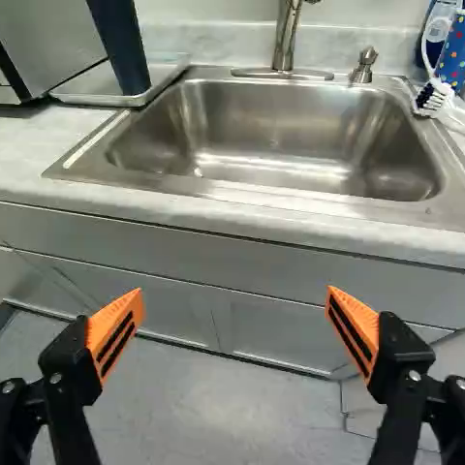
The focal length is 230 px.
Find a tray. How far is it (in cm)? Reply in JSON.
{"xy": [147, 96], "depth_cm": 47.3}
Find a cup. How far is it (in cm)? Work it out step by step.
Location: (119, 48)
Endpoints: (105, 49), (141, 40)
Size in pixels = √((141 - 105)² + (49 - 40)²) = 37 px
Actual size ≈ 7.4 cm
Distance from the camera = focal length · actual size / size in pixels = 230 · 7.4 / 37 = 46.0 cm
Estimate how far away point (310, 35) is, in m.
0.582
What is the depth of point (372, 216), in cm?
27.6
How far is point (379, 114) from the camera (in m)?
0.536
